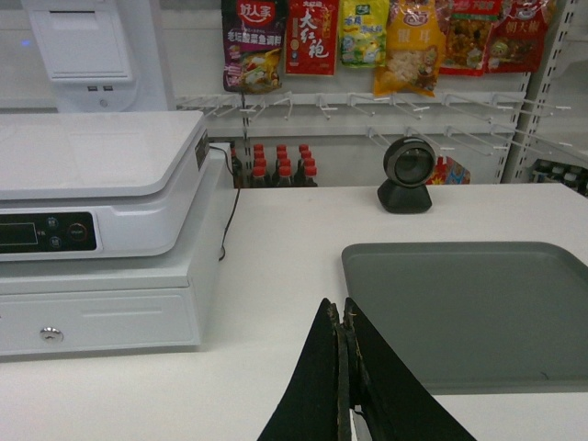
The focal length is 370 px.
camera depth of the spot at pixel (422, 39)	102 centimetres
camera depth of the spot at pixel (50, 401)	35 centimetres
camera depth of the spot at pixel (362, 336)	8 centimetres
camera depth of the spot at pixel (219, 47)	104 centimetres
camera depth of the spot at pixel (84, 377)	37 centimetres
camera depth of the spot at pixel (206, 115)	112 centimetres
